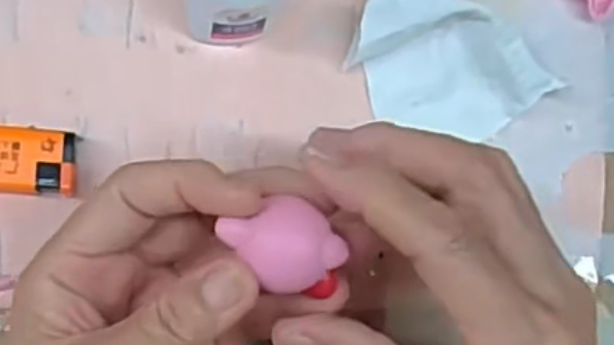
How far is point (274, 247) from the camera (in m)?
0.237
